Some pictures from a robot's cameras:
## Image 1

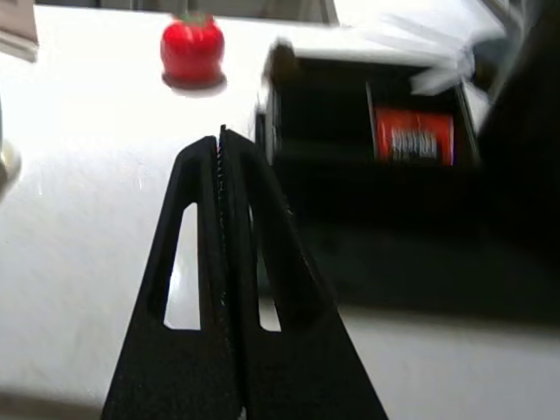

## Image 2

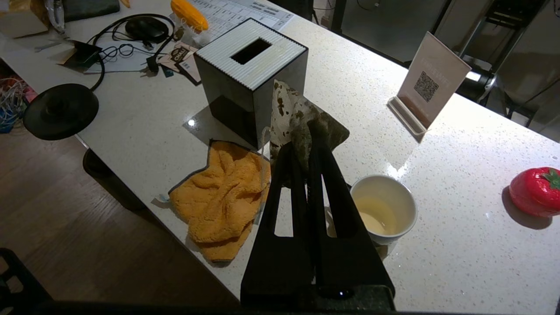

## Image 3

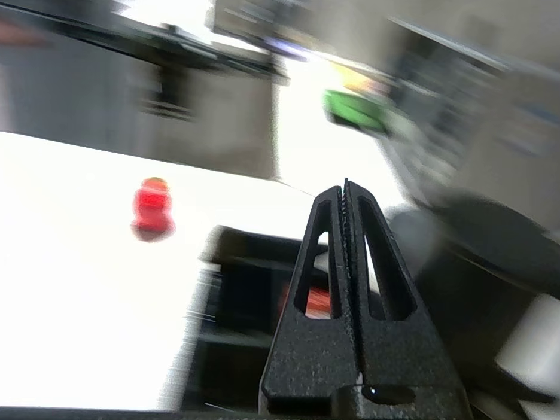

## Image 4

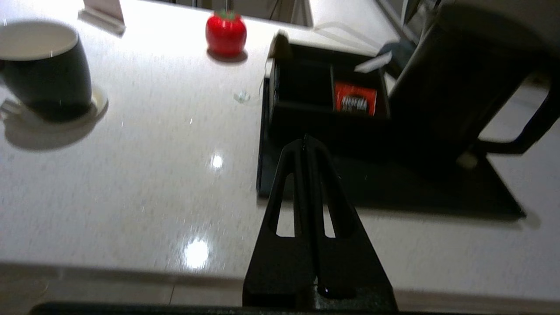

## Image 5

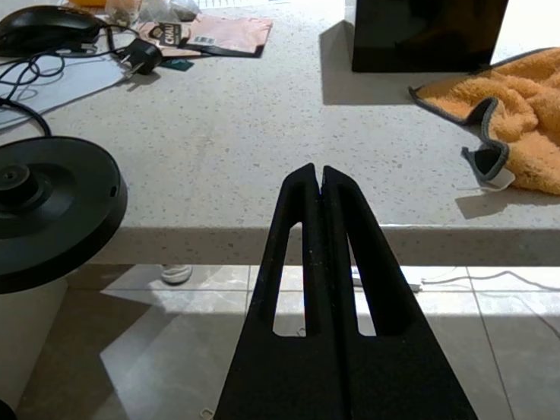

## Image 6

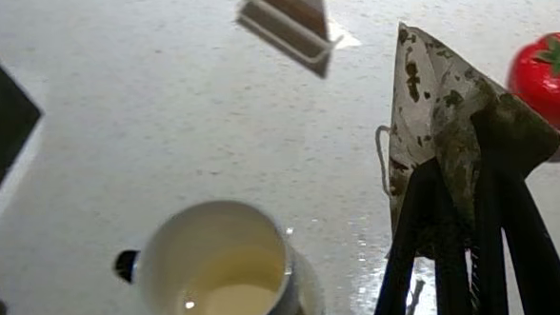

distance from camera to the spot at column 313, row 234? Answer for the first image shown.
46.1 centimetres
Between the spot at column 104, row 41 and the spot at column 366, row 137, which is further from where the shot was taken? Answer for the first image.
the spot at column 104, row 41
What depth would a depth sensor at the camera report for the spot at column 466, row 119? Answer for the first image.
48.5 centimetres
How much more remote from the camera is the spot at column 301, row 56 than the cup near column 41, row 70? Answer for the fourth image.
12.3 centimetres
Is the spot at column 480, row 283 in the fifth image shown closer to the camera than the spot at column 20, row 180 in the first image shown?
no
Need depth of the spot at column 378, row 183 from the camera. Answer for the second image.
40.5 centimetres
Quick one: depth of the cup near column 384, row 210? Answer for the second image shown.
43.0 centimetres
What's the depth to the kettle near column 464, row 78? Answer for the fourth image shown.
31.8 centimetres
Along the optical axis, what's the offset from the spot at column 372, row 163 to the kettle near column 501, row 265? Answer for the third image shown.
-61.6 centimetres
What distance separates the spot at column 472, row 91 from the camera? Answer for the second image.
121.6 centimetres
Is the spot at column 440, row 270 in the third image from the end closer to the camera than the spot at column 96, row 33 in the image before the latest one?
yes
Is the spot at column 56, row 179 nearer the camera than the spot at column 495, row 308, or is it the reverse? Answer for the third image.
the spot at column 495, row 308
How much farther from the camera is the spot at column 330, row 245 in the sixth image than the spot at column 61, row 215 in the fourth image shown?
18.6 centimetres
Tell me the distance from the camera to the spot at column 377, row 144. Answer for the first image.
45.7 centimetres
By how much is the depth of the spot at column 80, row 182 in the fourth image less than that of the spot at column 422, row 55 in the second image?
19.2 centimetres
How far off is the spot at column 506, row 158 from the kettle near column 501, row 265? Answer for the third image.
35.0 centimetres
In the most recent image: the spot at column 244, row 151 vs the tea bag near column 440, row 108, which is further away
the spot at column 244, row 151
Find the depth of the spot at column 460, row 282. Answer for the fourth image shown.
29.8 centimetres
